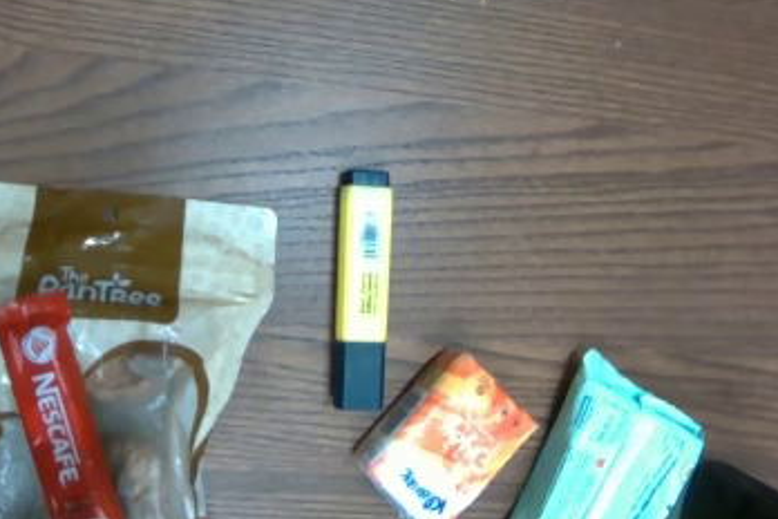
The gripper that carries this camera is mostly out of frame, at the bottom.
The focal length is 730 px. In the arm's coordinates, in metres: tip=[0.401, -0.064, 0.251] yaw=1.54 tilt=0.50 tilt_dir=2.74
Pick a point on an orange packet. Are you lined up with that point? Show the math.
Orange packet: at (448, 439)
Going straight down, the gripper lands at: (179, 324)
Error right in the image ≈ 0.127 m
Error up in the image ≈ -0.056 m
Image right, in the arm's axes = (cos(yaw), sin(yaw)) = (cos(1.54), sin(1.54)) = (0.031, 1.000)
Image up, in the arm's axes = (-sin(yaw), cos(yaw)) = (-1.000, 0.031)
Move = error right × image right + error up × image up = 0.127 × (0.031, 1.000) + (-0.056) × (-1.000, 0.031) = (0.060, 0.125) m
Goal = tip + move = (0.401, -0.064) + (0.060, 0.125) = (0.461, 0.061) m
Length of the move = √(0.060² + 0.125²) = 0.139 m
Lined up (within 0.02 m)? 0.139 ≥ 0.02, so no
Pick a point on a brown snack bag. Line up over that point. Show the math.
Brown snack bag: at (103, 399)
Going straight down, the gripper lands at: (179, 324)
Error right in the image ≈ -0.033 m
Error up in the image ≈ -0.032 m
Image right, in the arm's axes = (cos(yaw), sin(yaw)) = (cos(1.54), sin(1.54)) = (0.031, 1.000)
Image up, in the arm's axes = (-sin(yaw), cos(yaw)) = (-1.000, 0.031)
Move = error right × image right + error up × image up = -0.033 × (0.031, 1.000) + (-0.032) × (-1.000, 0.031) = (0.031, -0.034) m
Goal = tip + move = (0.401, -0.064) + (0.031, -0.034) = (0.432, -0.098) m
Length of the move = √(0.031² + (-0.034)²) = 0.046 m
Lined up to begin with (within 0.02 m)? 0.046 ≥ 0.02, so no
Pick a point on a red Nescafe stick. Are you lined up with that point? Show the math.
Red Nescafe stick: at (70, 491)
Going straight down, the gripper lands at: (179, 324)
Error right in the image ≈ -0.046 m
Error up in the image ≈ -0.067 m
Image right, in the arm's axes = (cos(yaw), sin(yaw)) = (cos(1.54), sin(1.54)) = (0.031, 1.000)
Image up, in the arm's axes = (-sin(yaw), cos(yaw)) = (-1.000, 0.031)
Move = error right × image right + error up × image up = -0.046 × (0.031, 1.000) + (-0.067) × (-1.000, 0.031) = (0.066, -0.048) m
Goal = tip + move = (0.401, -0.064) + (0.066, -0.048) = (0.467, -0.112) m
Length of the move = √(0.066² + (-0.048)²) = 0.082 m
Lined up (within 0.02 m)? 0.082 ≥ 0.02, so no
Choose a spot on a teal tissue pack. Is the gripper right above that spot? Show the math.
Teal tissue pack: at (595, 491)
Going straight down, the gripper lands at: (179, 324)
Error right in the image ≈ 0.207 m
Error up in the image ≈ -0.087 m
Image right, in the arm's axes = (cos(yaw), sin(yaw)) = (cos(1.54), sin(1.54)) = (0.031, 1.000)
Image up, in the arm's axes = (-sin(yaw), cos(yaw)) = (-1.000, 0.031)
Move = error right × image right + error up × image up = 0.207 × (0.031, 1.000) + (-0.087) × (-1.000, 0.031) = (0.093, 0.204) m
Goal = tip + move = (0.401, -0.064) + (0.093, 0.204) = (0.494, 0.140) m
Length of the move = √(0.093² + 0.204²) = 0.224 m
Lined up (within 0.02 m)? 0.224 ≥ 0.02, so no
